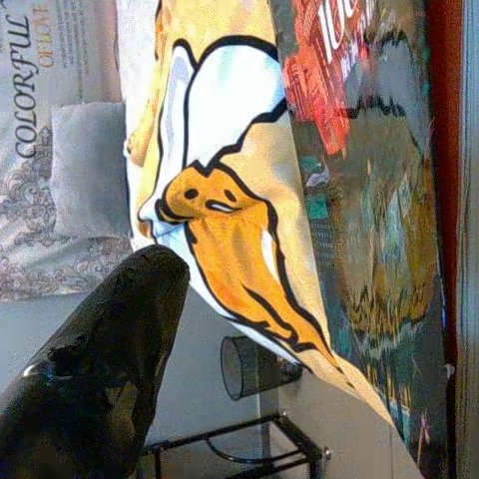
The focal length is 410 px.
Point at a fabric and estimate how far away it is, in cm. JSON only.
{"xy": [88, 182], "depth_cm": 89.3}
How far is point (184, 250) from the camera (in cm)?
32.8
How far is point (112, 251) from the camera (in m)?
1.015
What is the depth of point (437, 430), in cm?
7.6
